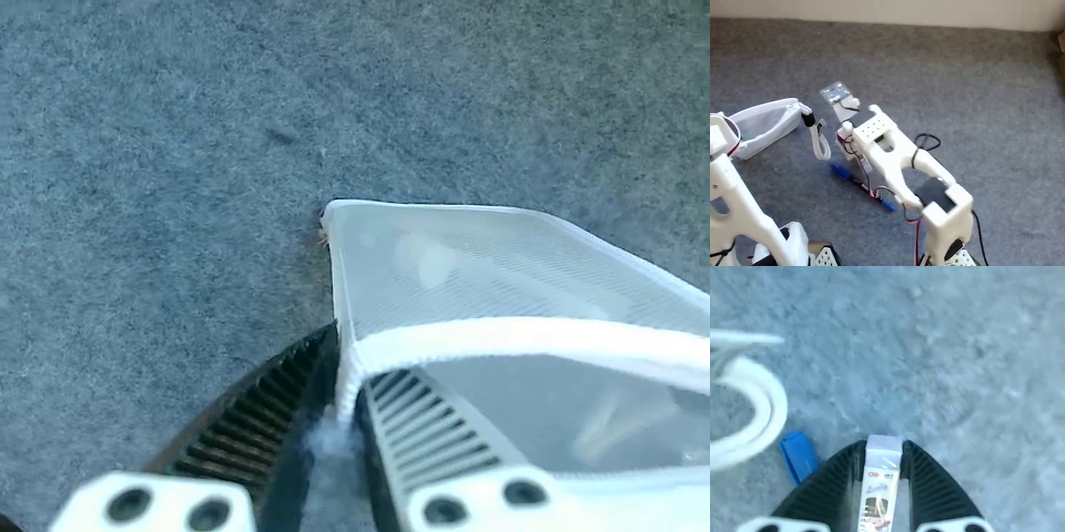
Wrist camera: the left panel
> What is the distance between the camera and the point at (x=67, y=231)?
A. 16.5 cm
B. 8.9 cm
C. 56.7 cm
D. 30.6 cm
D
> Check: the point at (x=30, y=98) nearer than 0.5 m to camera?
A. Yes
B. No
A
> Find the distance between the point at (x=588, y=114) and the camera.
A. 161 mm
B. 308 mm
B
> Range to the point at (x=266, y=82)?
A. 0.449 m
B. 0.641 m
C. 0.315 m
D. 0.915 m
C
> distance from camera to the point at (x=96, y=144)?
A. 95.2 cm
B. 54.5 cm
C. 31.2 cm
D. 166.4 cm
C
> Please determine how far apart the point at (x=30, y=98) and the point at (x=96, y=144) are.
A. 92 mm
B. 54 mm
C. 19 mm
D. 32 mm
B
